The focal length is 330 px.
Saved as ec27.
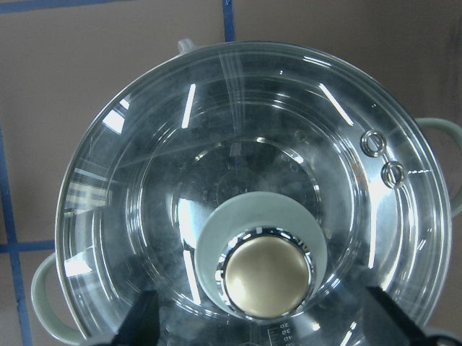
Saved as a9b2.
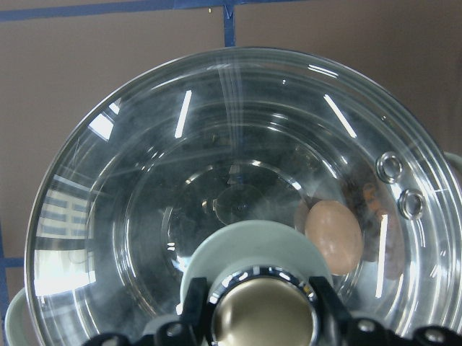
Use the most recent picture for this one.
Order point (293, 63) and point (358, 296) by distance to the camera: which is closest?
Point (293, 63).

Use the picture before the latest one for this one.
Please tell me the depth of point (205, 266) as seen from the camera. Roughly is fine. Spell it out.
Seventeen centimetres.

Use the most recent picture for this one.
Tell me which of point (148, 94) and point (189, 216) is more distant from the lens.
Point (189, 216).

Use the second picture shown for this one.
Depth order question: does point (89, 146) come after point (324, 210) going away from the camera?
No.

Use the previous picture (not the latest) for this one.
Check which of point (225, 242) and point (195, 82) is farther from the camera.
Point (195, 82).

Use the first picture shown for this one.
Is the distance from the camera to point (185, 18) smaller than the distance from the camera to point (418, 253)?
No.

